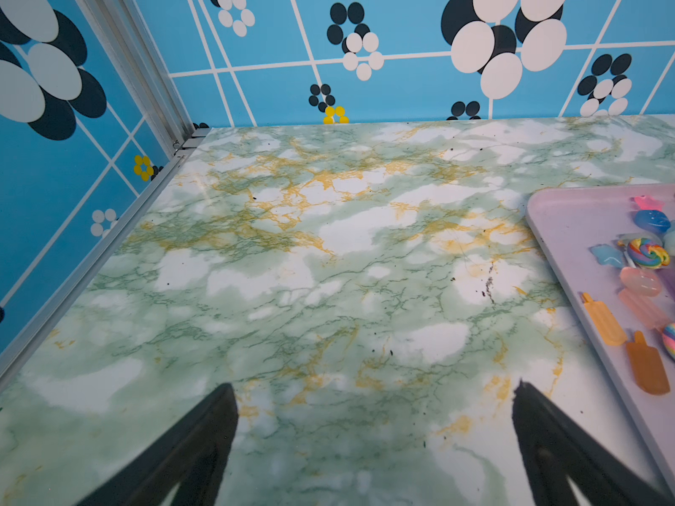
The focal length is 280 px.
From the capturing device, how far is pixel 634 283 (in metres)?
0.188

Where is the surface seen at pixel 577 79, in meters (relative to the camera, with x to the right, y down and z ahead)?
(0.339, -0.229, 0.353)

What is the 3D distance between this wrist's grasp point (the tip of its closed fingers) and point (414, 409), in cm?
8.6

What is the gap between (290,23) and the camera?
350mm

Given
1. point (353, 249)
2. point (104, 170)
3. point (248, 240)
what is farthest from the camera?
point (104, 170)

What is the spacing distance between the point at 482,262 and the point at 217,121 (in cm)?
42.1

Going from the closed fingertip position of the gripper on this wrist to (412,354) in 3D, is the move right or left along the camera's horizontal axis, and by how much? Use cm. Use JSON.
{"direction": "right", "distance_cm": 3.9}

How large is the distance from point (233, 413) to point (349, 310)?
11.2 centimetres

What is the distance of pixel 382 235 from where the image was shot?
25.1 cm

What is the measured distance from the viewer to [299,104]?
416 millimetres

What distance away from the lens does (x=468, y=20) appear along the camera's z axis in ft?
1.063

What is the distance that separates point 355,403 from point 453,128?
0.333 m

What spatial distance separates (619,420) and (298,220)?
259 millimetres

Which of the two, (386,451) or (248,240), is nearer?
(386,451)

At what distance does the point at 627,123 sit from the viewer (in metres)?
0.324

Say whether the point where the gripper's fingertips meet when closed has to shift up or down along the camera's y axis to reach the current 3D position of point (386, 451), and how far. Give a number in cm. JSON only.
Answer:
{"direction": "down", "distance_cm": 5.4}

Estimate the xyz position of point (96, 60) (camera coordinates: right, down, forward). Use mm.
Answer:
(-261, -197, 331)

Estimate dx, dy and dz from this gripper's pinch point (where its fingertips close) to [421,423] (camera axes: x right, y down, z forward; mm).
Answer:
(37, 45, 63)

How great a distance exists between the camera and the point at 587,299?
7.30 inches

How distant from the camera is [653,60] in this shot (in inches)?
12.85

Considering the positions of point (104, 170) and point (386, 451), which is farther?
point (104, 170)

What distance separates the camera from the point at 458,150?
12.68 inches

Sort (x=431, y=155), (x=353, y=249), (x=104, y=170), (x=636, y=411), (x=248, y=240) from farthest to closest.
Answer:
(x=104, y=170)
(x=431, y=155)
(x=248, y=240)
(x=353, y=249)
(x=636, y=411)

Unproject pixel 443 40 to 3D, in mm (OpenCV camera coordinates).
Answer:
(138, -259, 343)

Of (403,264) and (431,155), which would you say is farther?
(431,155)

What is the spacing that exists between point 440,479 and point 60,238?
0.371 meters

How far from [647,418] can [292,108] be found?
1.524 feet
